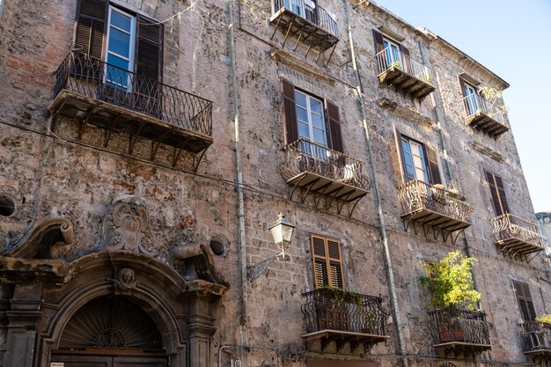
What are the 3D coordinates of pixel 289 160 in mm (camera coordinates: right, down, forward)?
(306, -513, 12070)

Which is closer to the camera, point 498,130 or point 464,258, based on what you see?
point 464,258

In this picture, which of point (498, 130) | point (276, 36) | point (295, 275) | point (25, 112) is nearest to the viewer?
point (25, 112)

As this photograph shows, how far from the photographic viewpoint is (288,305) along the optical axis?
10.7 metres

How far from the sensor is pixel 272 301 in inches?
412

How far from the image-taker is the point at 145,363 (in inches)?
348

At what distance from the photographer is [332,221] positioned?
12.6 m

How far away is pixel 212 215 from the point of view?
10328mm

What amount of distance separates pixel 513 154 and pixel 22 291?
19.3 meters

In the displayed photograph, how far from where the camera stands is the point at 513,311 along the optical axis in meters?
16.5

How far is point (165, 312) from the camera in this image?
29.1 ft

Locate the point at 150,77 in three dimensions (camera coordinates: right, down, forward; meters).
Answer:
(-2.42, -2.06, 10.41)

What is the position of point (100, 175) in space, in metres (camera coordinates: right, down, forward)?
(-2.96, -0.13, 9.12)

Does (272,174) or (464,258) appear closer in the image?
(272,174)

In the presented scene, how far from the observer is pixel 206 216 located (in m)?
10.2

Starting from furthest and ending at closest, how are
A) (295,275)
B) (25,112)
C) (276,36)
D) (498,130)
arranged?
(498,130) > (276,36) > (295,275) > (25,112)

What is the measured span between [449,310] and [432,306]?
421 millimetres

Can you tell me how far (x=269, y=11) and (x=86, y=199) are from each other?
297 inches

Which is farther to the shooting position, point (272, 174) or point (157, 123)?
point (272, 174)

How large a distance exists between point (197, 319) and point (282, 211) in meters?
3.40

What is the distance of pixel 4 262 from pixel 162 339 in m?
2.88

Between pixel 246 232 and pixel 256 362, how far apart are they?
8.03 feet

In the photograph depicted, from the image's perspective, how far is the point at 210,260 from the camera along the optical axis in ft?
31.0
